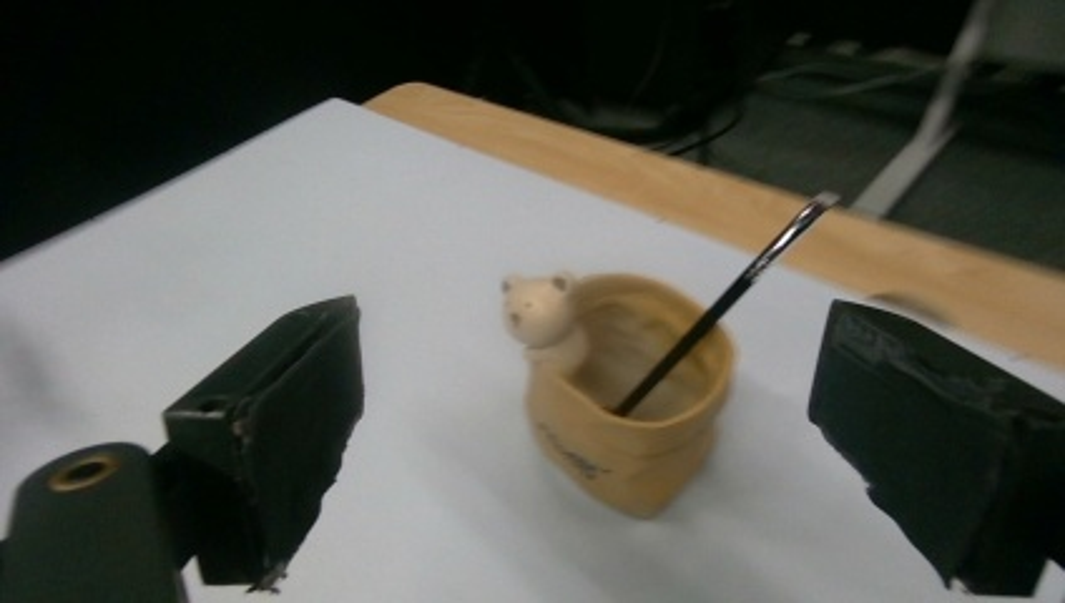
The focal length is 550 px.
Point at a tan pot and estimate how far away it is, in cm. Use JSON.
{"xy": [631, 458], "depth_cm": 19.6}
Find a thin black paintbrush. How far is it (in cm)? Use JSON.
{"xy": [822, 202], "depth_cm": 17.9}
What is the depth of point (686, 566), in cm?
21.9
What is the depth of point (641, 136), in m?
1.585
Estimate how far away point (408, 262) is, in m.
0.374
